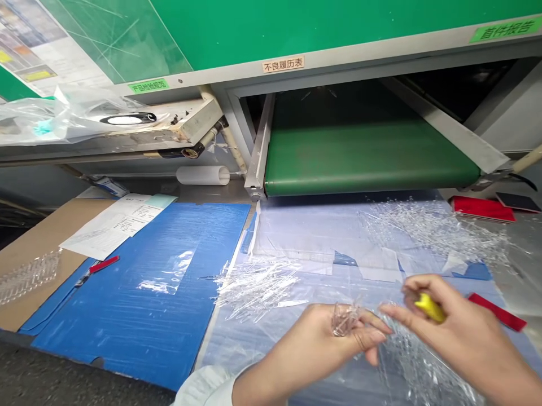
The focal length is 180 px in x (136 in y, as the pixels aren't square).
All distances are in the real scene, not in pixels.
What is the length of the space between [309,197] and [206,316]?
44.3 cm

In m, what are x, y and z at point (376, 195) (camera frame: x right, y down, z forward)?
(0.299, -0.030, 0.504)

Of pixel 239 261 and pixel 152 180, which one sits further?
pixel 152 180

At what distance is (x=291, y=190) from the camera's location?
41.4cm

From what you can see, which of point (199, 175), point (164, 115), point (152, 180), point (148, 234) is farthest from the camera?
point (152, 180)

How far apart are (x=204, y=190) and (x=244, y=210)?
20.6 centimetres

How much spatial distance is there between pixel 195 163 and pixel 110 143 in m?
0.345

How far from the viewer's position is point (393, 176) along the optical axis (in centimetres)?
37.8

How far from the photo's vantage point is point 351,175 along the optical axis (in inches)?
15.29

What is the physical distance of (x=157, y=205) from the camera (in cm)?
62.8

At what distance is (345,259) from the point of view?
382 mm

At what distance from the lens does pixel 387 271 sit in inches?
13.91

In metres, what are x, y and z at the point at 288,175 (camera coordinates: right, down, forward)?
(0.041, -0.085, 0.414)

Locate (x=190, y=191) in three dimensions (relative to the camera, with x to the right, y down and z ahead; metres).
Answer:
(-0.287, -0.054, 0.638)

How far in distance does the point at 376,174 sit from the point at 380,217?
0.152m

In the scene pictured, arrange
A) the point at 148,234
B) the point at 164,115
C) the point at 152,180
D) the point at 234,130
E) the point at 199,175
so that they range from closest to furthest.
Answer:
the point at 164,115, the point at 234,130, the point at 148,234, the point at 199,175, the point at 152,180

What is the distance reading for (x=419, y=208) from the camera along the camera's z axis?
435mm

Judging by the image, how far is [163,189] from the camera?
2.298 feet

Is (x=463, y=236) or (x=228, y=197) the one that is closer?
(x=463, y=236)

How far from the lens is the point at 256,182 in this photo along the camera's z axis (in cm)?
40.9

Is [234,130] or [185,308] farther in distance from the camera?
[234,130]

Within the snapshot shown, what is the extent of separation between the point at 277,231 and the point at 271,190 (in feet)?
0.482

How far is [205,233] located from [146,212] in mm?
278
